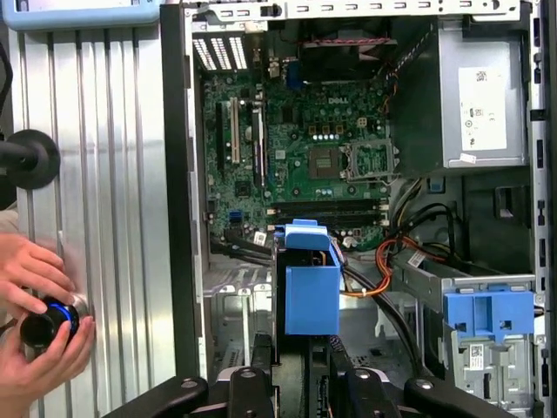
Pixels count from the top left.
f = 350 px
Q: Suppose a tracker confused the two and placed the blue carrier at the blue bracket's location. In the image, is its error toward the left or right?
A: Right.
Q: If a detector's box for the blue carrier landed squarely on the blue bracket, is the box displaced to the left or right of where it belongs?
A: Right.
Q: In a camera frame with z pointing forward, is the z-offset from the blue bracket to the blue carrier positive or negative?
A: Negative.
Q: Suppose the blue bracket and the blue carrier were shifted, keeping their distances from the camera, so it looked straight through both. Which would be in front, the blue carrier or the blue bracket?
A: The blue carrier.
